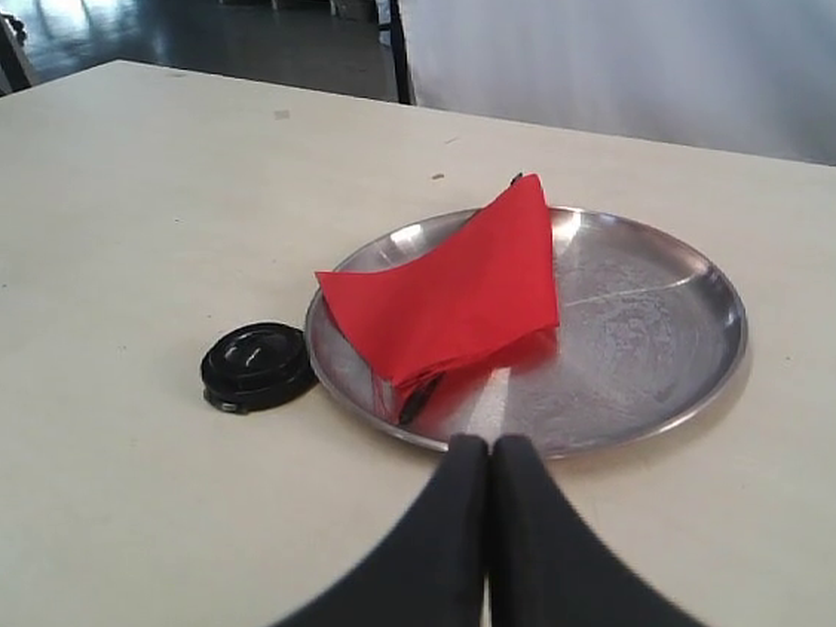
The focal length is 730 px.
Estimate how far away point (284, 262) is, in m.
0.541
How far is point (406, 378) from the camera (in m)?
0.393
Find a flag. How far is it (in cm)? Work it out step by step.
Pixel: (450, 293)
Edges: (350, 344), (553, 248)
Span in pixels = sqrt((553 - 350)**2 + (344 - 248)**2) = 225 px
Actual span ~ 14.7 cm
Depth = focal length * actual span / span in pixels = 730 * 14.7 / 225 = 47.7 cm
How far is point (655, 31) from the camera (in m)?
1.078
